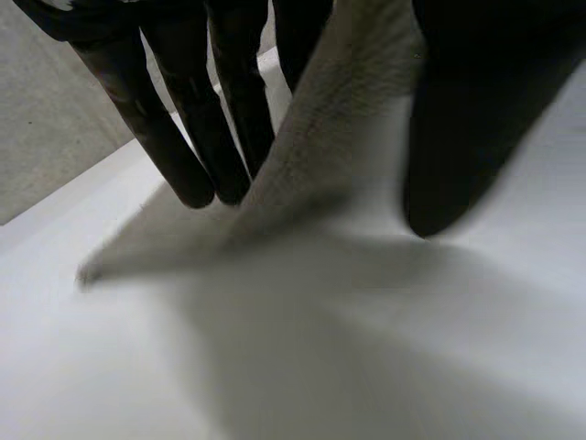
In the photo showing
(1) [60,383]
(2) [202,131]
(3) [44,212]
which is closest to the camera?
(2) [202,131]

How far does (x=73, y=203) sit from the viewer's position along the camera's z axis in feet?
1.334

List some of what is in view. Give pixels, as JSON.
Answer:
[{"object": "towel", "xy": [311, 137]}]

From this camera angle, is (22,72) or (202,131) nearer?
(202,131)

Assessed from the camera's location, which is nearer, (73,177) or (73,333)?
(73,333)

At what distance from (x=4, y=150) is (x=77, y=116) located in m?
0.099

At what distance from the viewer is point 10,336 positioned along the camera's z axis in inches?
8.53

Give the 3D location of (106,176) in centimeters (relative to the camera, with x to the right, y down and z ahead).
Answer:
(-22.9, -5.7, 43.8)

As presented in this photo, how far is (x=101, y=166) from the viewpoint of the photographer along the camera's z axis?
0.496 m

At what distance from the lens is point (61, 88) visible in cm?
48.7

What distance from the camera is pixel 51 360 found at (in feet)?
0.590

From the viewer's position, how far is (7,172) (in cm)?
46.3

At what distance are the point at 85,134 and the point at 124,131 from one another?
5.4 centimetres

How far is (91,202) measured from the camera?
37.7cm

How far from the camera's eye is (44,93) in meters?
0.475

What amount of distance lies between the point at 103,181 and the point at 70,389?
1.049 ft

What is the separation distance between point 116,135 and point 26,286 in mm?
332

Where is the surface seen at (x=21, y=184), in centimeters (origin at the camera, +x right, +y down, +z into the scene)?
(-36.3, -5.1, 47.5)
